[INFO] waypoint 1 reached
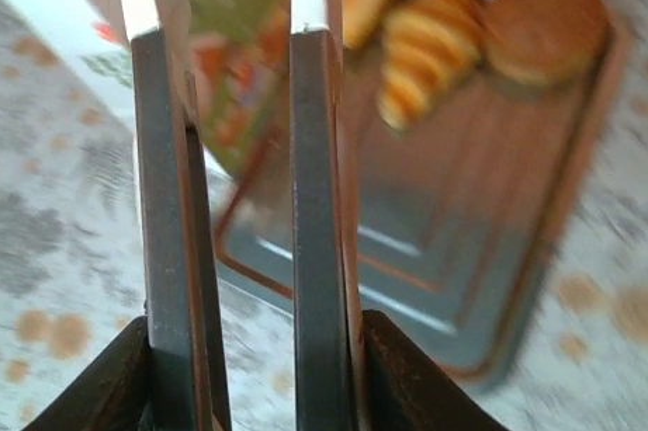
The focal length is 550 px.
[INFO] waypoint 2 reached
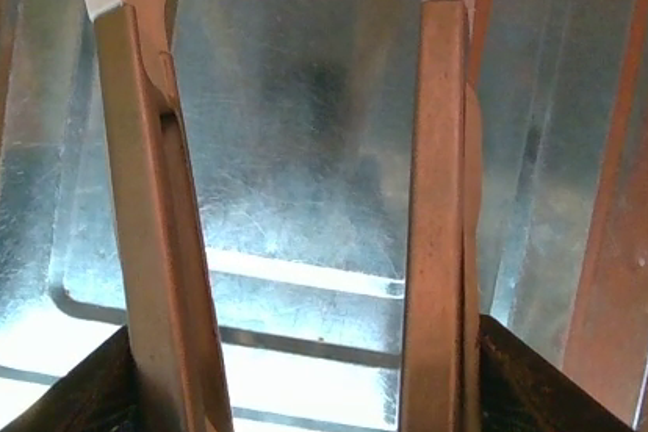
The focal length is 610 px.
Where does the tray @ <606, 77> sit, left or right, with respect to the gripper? Confirmed: right.
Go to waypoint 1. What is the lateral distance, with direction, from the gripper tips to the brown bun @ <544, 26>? It comes to 22.8 centimeters to the right.
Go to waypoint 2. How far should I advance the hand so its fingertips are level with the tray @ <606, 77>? Roughly 8.9 centimeters ahead of the tips.
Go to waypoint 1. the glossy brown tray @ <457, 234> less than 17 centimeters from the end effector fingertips Nope.
